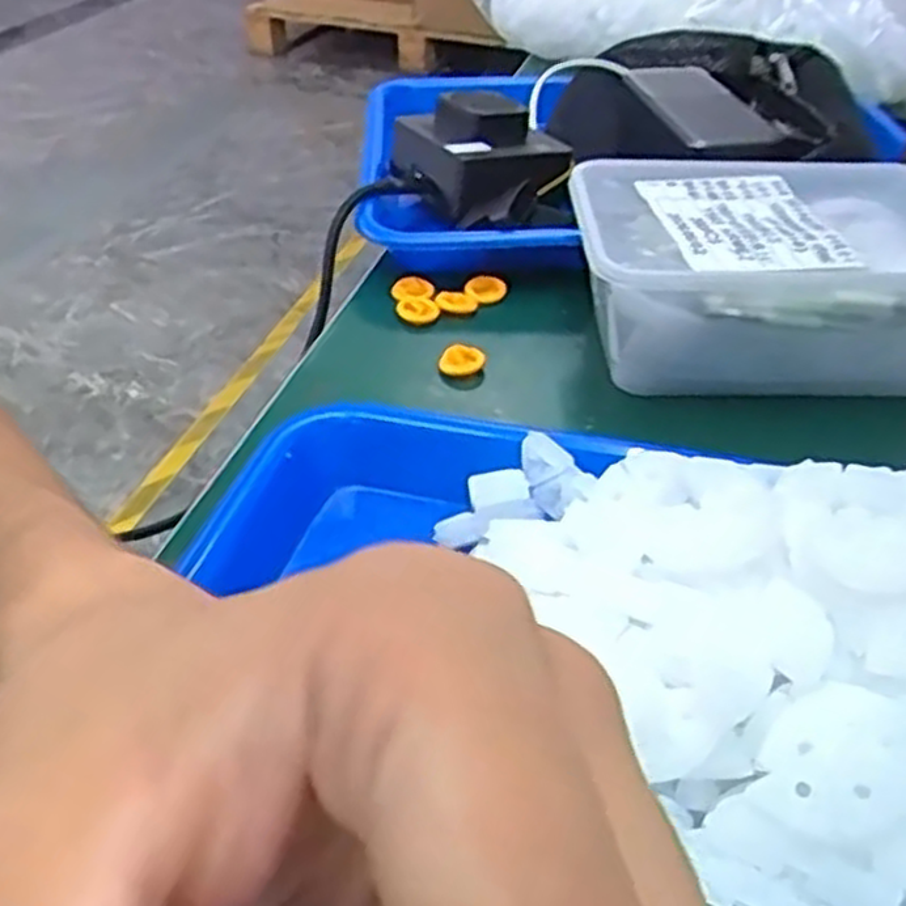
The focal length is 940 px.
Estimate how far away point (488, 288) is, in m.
0.46
